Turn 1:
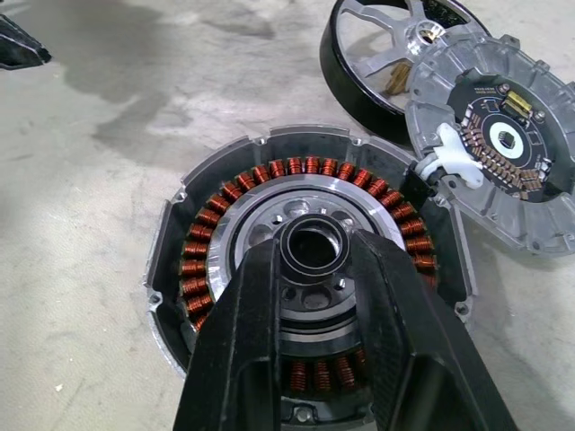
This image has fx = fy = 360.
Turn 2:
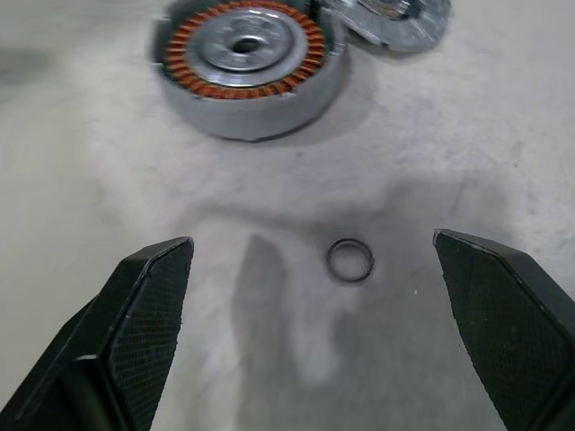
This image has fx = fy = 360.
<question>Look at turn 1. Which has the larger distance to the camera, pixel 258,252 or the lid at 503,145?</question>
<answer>lid at 503,145</answer>
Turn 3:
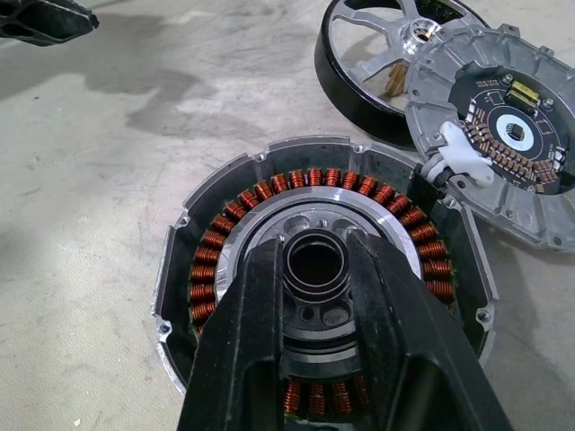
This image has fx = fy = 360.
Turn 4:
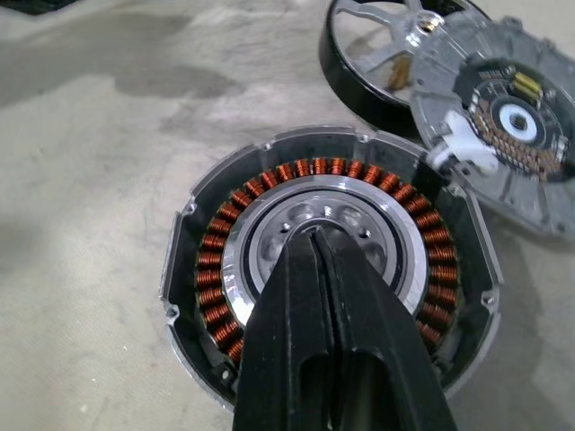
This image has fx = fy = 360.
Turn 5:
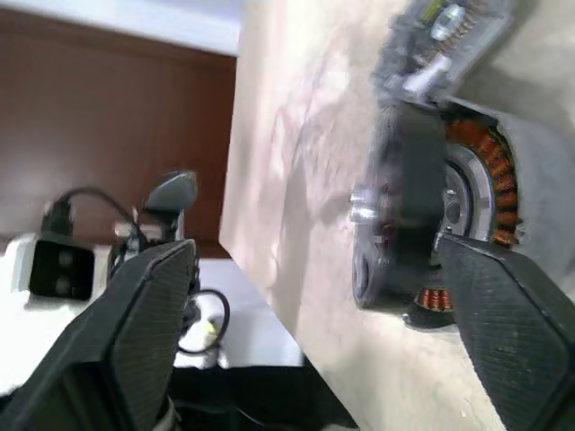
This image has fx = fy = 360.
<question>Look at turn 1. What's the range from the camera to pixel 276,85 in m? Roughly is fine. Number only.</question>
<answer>0.17</answer>
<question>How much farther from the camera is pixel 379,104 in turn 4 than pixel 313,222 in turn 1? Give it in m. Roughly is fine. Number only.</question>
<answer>0.04</answer>
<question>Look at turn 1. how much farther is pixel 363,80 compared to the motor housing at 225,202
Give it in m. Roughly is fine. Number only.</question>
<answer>0.02</answer>
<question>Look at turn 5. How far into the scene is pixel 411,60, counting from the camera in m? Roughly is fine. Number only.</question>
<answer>0.16</answer>
